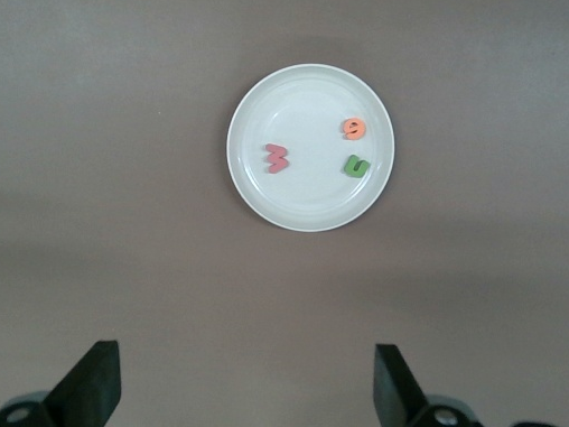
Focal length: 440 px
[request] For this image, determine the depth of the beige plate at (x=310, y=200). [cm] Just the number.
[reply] 54.4
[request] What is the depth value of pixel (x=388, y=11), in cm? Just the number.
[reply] 50.0
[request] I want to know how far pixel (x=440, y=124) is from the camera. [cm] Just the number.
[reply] 53.0
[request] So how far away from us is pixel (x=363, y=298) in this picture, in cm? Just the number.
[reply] 57.7
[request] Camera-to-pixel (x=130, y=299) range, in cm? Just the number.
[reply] 57.5
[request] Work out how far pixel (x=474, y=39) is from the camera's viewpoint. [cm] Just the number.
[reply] 50.8
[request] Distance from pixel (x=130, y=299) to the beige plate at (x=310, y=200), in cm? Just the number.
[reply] 27.3
